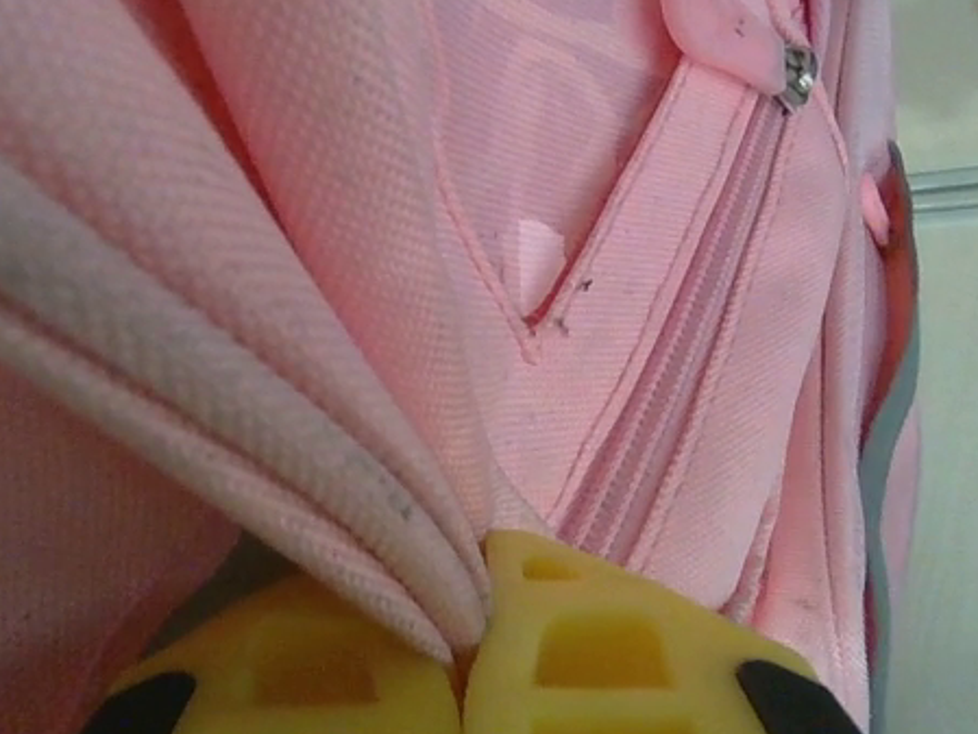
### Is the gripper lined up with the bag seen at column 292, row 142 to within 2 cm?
No.

